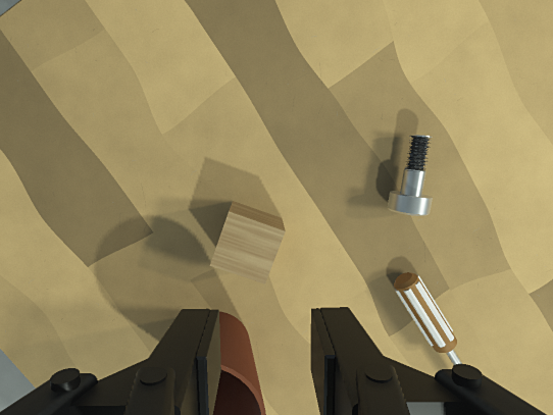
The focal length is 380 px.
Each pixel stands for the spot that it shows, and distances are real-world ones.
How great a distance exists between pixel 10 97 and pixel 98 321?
0.188m

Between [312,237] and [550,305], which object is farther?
[550,305]

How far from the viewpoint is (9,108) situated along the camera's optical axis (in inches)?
10.90

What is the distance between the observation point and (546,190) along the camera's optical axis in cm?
30.8

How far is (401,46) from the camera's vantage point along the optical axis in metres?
0.282

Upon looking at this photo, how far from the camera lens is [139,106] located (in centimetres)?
28.1

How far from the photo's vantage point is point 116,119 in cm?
28.2

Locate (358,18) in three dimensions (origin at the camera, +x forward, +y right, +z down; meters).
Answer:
(0.277, 0.059, -0.136)

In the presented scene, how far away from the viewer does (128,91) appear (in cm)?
27.9

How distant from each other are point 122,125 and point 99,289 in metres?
0.135

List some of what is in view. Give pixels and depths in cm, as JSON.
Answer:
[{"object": "screwdriver", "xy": [426, 314], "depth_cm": 30.2}, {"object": "block", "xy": [248, 243], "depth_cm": 26.3}, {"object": "bolt", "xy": [413, 182], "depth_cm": 27.9}]

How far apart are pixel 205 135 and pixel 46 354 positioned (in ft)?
0.766

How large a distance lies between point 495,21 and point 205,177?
24.1 centimetres

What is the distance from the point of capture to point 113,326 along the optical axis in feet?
1.032

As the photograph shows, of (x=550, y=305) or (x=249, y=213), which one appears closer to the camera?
(x=249, y=213)

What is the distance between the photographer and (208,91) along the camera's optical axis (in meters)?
0.281

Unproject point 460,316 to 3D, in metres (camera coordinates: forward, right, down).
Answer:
(0.327, 0.156, 0.093)

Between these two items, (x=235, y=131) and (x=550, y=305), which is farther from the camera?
(x=550, y=305)
